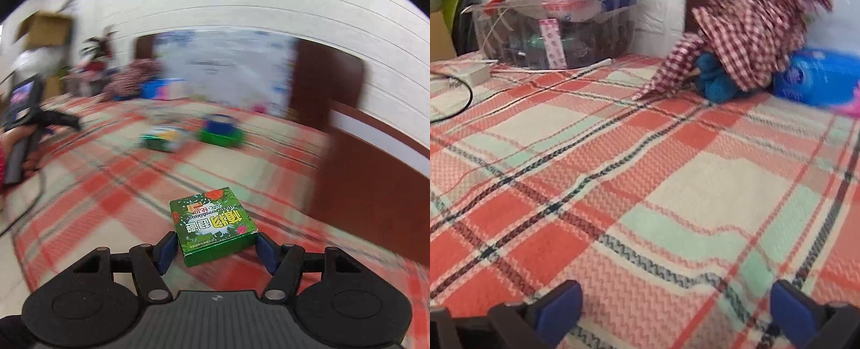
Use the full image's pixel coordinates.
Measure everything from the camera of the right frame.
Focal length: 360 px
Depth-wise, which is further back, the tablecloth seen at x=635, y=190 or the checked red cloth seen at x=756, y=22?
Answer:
the checked red cloth
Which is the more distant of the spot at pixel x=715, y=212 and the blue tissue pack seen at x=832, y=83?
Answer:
the blue tissue pack seen at x=832, y=83
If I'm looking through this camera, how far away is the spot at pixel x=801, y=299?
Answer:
103 mm
